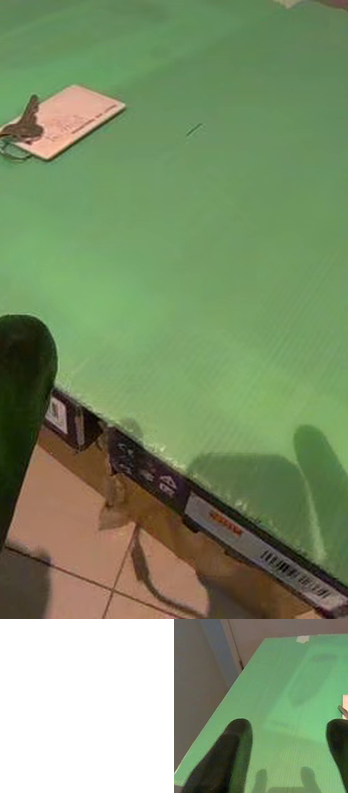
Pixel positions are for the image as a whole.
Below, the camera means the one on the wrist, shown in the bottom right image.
depth of the surface at (x=187, y=783) (mm): 62
the surface at (x=210, y=627) range from camera (mm): 949
estimated depth of the surface at (x=306, y=768) (mm): 233
the surface at (x=338, y=747) camera depth (mm): 86
the surface at (x=264, y=690) z distance from camera (mm): 373
